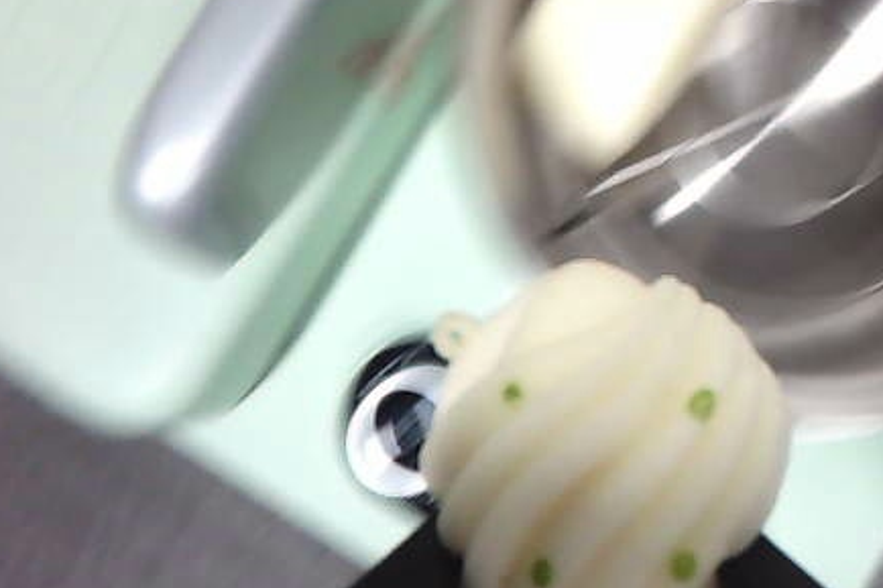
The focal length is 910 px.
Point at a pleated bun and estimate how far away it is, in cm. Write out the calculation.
Pixel: (601, 493)
Edges: (430, 488), (764, 521)
Size in the image = sqrt((764 - 430)^2 + (521 - 488)^2) = 336 px
True size ≈ 4.0 cm
Distance from the camera = focal length * true size / size in the image = 910 * 4.0 / 336 = 10.8 cm
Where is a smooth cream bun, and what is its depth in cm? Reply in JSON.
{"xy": [627, 5], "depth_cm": 19.7}
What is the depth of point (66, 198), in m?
0.237
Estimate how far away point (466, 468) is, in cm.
10.6
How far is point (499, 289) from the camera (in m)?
0.268
